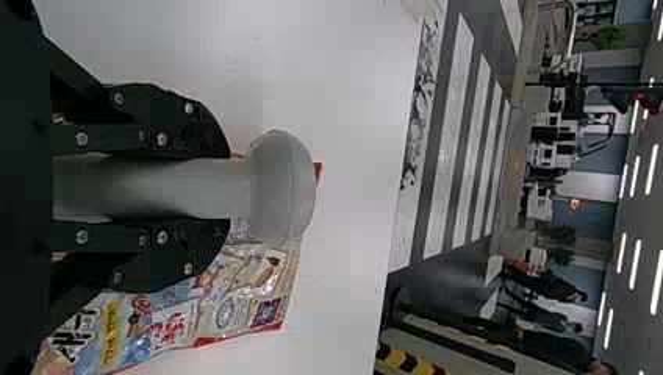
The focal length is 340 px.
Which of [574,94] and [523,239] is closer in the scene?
[523,239]

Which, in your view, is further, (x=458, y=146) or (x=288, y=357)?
(x=458, y=146)

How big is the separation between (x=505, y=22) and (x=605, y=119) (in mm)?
7326

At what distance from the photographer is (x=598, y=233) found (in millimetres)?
11248

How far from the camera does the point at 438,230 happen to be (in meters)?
3.370

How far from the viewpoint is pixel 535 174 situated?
870.1 centimetres

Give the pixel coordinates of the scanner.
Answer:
(282, 188)

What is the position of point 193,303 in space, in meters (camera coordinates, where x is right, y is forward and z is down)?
(-0.099, 0.233, 0.081)

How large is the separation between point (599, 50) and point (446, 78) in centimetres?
1167.6

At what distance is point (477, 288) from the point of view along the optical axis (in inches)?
221.73

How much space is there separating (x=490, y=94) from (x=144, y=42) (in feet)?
15.704

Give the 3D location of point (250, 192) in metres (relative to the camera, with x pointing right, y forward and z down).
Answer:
(-0.051, 0.202, 0.004)

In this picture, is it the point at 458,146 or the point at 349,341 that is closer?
the point at 349,341

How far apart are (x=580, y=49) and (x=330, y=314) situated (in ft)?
46.512

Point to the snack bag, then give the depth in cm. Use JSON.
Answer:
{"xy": [235, 288], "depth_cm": 25.9}

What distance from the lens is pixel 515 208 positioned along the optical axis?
7.026 metres

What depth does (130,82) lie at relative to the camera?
0.226 meters

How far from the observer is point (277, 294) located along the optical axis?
11.87 inches

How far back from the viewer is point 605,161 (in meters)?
11.313
